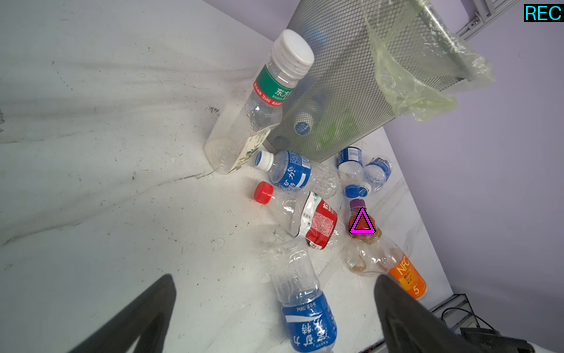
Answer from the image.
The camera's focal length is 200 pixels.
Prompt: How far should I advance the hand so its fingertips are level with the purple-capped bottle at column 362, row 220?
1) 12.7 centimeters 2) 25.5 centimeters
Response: 2

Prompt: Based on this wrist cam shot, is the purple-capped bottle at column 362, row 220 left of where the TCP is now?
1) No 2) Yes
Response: 1

